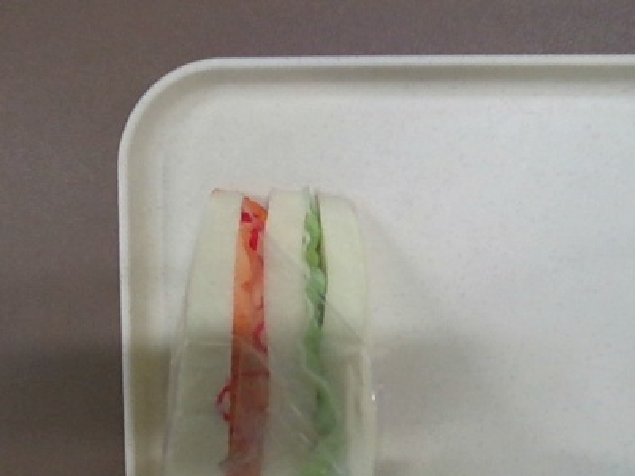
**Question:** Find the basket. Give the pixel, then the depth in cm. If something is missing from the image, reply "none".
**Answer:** none

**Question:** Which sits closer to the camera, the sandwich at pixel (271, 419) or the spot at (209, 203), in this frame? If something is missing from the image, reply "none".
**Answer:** The sandwich at pixel (271, 419).

